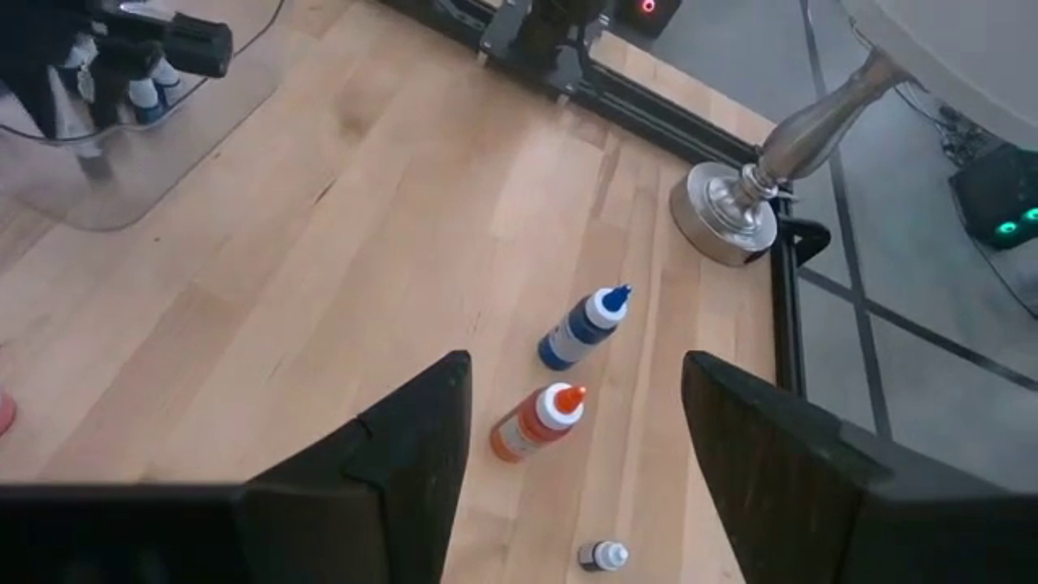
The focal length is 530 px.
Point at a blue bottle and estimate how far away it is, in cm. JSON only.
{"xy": [596, 315], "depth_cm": 38.6}
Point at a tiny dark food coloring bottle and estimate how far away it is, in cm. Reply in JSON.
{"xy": [604, 557], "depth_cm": 35.7}
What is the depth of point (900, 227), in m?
2.531
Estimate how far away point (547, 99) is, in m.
0.634
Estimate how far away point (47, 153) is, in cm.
38.3
